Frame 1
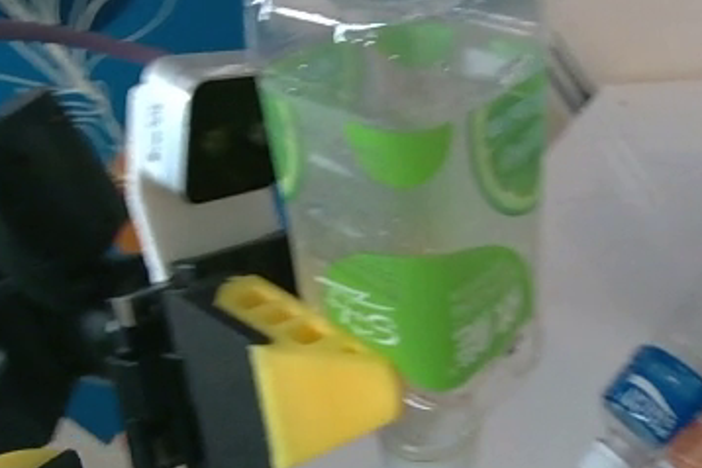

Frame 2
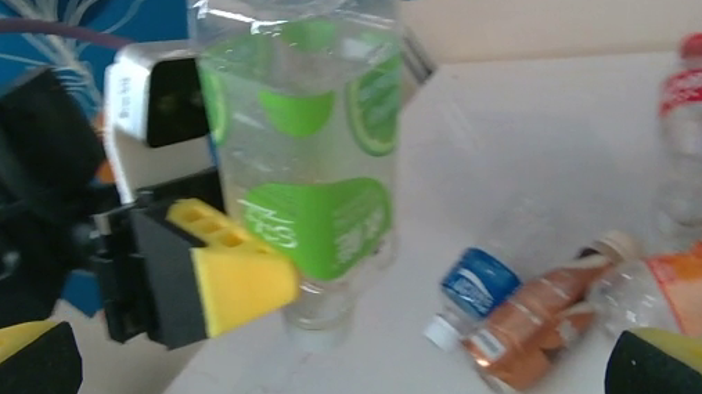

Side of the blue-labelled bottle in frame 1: right.
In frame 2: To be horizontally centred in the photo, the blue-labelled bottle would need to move left.
